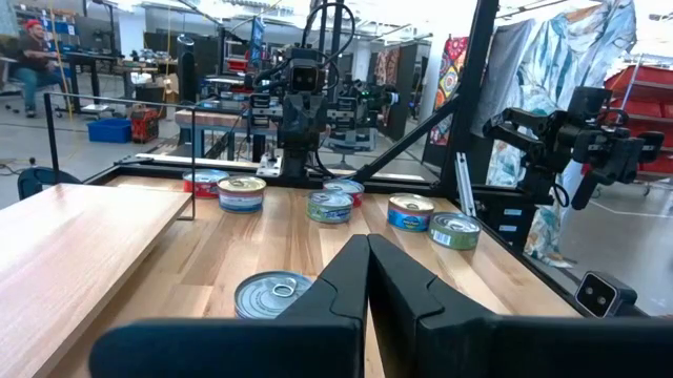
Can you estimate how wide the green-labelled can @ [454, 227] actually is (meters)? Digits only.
0.078
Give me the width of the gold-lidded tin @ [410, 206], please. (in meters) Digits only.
0.074
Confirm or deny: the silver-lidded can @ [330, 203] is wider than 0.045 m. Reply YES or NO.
YES
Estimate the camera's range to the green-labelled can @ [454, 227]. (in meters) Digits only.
0.563
